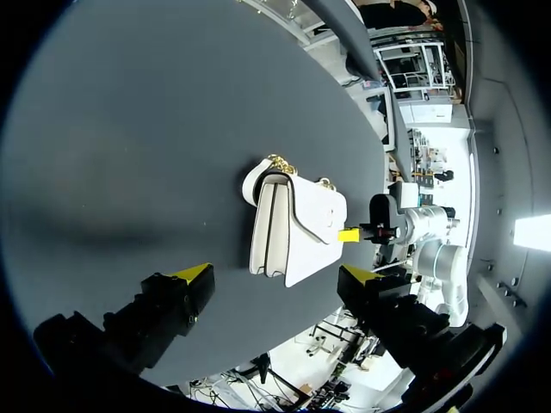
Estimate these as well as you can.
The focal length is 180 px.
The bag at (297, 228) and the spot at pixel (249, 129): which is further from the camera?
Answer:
the spot at pixel (249, 129)
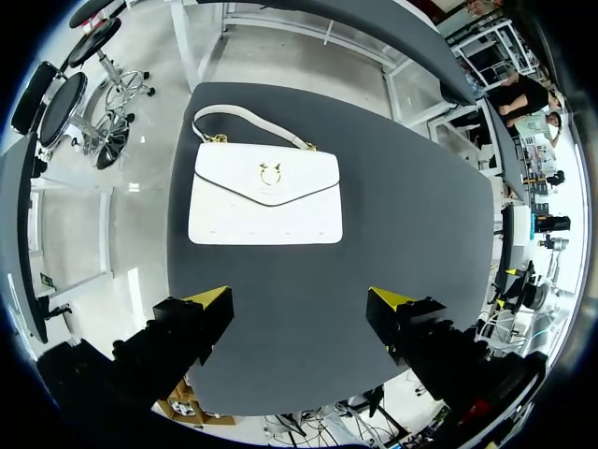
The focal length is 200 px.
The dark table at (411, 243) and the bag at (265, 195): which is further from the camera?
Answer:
the dark table
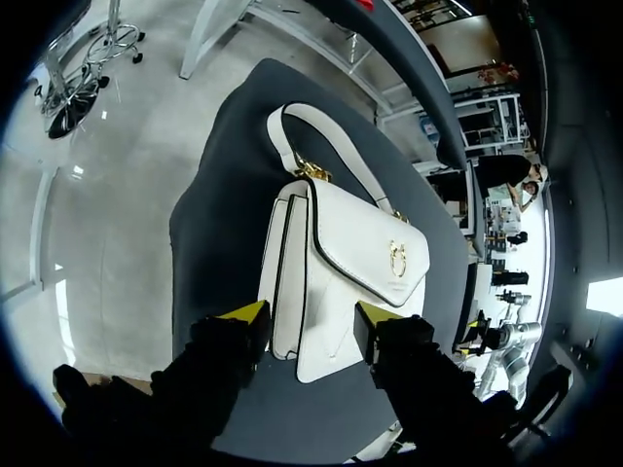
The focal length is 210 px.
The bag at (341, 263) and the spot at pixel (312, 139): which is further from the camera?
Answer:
the spot at pixel (312, 139)
